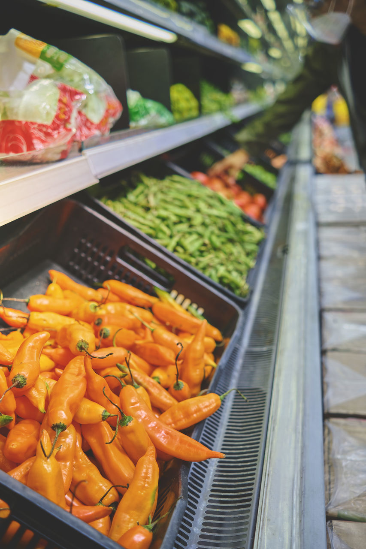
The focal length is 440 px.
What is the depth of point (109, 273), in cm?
103.5
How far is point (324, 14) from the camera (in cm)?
119.8
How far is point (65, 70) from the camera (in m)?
0.989
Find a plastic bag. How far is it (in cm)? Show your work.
Location: (146, 112)
Edge pixels: (127, 101), (173, 123)
Apparent span = √((173 - 127)² + (123 - 101)²) = 51 px
Physical span ≈ 15.7 cm
Distance = focal length · physical span / apparent span = 440 · 15.7 / 51 = 135.5 cm
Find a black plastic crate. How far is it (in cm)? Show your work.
Location: (150, 242)
Edge pixels: (101, 181), (252, 286)
Apparent span = √((252 - 101)² + (286 - 181)²) = 184 px
Physical span ≈ 45.5 cm
Distance = focal length · physical span / apparent span = 440 · 45.5 / 184 = 108.8 cm
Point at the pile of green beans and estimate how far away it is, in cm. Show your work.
Location: (191, 225)
Edge pixels: (121, 182), (254, 264)
Apparent span = √((254 - 121)² + (264 - 182)²) = 156 px
Physical span ≈ 46.1 cm
Distance = focal length · physical span / apparent span = 440 · 46.1 / 156 = 130.0 cm
